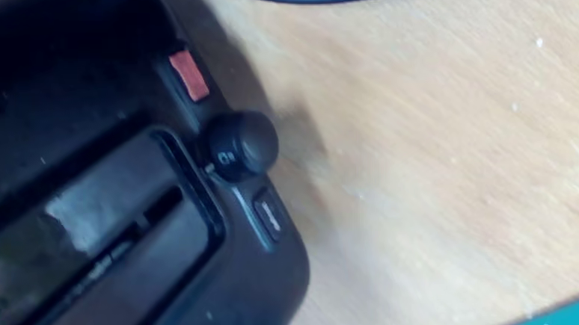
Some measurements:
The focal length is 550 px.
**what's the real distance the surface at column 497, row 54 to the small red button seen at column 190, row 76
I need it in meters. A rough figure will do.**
0.15 meters

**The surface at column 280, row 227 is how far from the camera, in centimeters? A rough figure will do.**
32 centimeters

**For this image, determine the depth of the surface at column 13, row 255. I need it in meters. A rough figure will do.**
0.19 meters

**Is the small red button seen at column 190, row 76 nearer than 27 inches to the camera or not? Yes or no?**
Yes

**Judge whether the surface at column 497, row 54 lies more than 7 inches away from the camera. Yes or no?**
Yes

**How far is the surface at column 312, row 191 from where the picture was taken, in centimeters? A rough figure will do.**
36 centimeters

